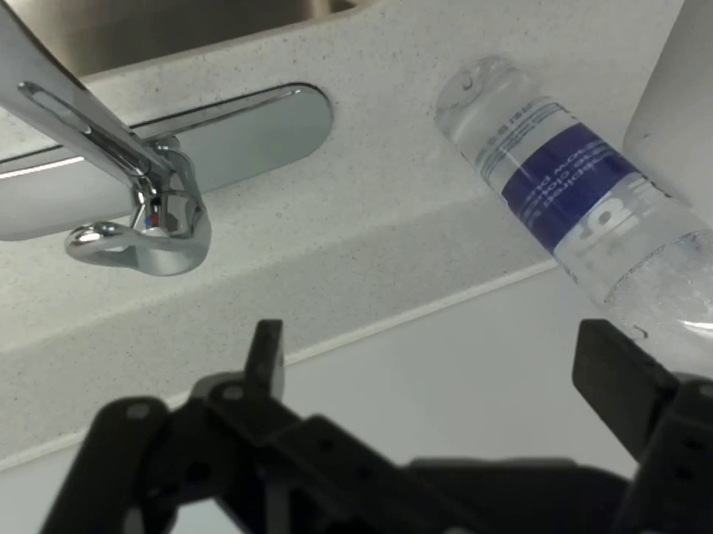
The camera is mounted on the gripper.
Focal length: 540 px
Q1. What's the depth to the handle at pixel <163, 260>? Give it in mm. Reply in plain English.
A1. The camera is 289 mm from the handle at pixel <163, 260>.

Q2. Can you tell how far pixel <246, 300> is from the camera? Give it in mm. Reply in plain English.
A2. Pixel <246, 300> sits about 463 mm away.

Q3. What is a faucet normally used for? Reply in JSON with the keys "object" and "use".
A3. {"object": "faucet", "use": "controlling the flow of water"}

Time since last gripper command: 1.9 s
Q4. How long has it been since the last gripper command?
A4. 1.9 s

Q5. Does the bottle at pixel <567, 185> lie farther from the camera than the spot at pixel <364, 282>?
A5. no

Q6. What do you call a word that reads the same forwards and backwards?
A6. A palindrome

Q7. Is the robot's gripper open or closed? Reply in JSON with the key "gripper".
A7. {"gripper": "open"}

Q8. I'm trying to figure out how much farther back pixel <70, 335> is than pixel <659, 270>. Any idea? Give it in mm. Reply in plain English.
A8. Approximately 113 mm.

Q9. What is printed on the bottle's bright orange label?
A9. The label is blue, not orange.

